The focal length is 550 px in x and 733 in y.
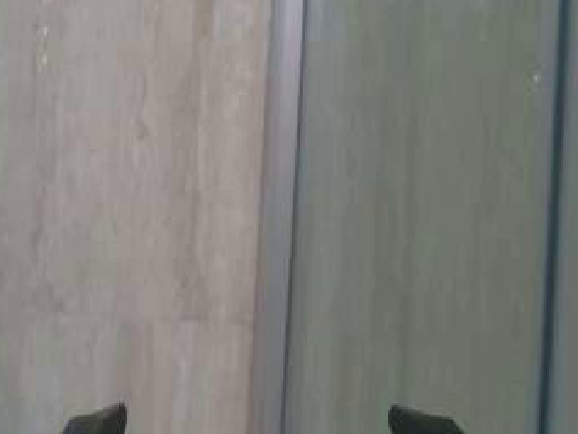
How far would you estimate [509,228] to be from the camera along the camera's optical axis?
324mm

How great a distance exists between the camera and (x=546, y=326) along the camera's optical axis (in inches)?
11.64

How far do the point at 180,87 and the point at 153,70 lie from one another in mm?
33

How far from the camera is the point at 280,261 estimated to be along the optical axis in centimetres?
60.9

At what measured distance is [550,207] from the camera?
0.30 metres

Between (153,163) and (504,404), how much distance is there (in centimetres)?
41.1

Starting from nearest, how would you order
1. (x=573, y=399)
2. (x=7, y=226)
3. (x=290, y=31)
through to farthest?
(x=573, y=399)
(x=7, y=226)
(x=290, y=31)

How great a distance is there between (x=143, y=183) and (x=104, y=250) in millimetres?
69

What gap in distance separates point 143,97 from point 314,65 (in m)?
0.19

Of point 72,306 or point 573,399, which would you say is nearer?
point 573,399

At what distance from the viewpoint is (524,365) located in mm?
307

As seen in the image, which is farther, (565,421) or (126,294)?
(126,294)

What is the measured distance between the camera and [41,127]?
0.56m

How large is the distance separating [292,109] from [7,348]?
0.36 m

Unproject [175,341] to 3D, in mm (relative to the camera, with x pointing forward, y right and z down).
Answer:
(604, -128, 106)

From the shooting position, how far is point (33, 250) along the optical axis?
55.2cm

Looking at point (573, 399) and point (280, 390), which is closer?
point (573, 399)

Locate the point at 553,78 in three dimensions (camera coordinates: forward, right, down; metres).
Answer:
(0.302, 0.137, -0.054)

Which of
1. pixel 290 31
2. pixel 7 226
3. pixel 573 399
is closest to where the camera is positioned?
pixel 573 399

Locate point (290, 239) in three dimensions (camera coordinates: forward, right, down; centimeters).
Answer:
(61.1, 0.1, 2.0)

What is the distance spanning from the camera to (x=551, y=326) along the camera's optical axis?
0.29 meters

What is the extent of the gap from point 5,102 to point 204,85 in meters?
0.21

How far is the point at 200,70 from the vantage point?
0.62m
